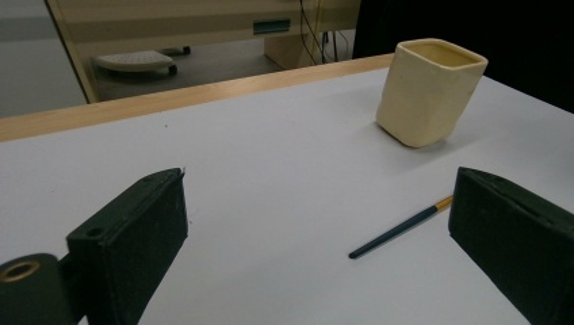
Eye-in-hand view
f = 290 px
I'm trying to figure out how much farther back the surface at column 465, row 156 is than the brush located at column 400, row 228. Any idea?
[A] 10cm
[B] 6cm
[A]
How far off is the brush located at column 400, row 228 from the surface at column 465, row 156?
[A] 17cm
[B] 28cm
[A]
Find which of the surface at column 473, row 222 and the surface at column 175, row 41 lies farther from the camera.
[A] the surface at column 473, row 222
[B] the surface at column 175, row 41
[B]
